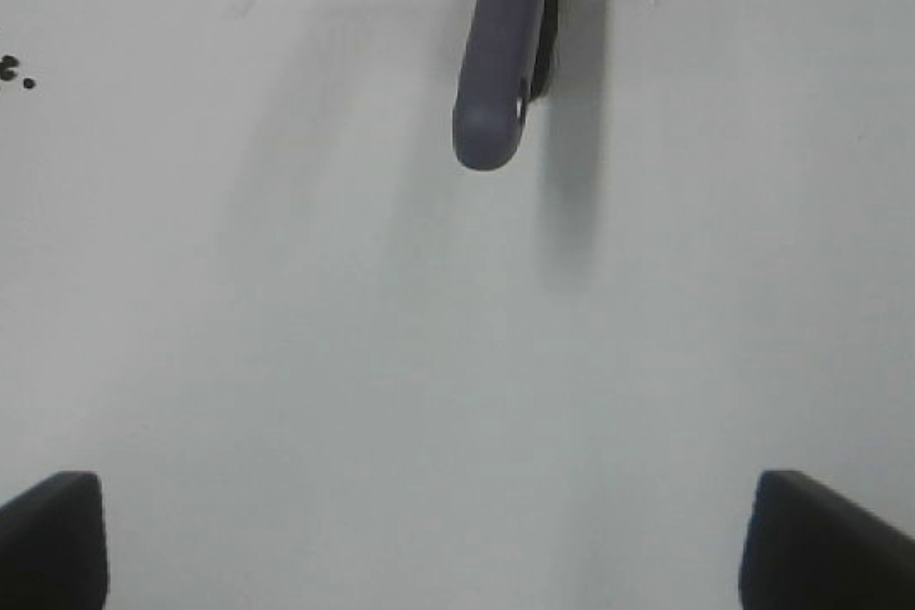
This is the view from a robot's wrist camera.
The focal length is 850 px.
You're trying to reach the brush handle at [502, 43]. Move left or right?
right

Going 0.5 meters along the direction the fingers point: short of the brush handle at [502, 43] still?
No

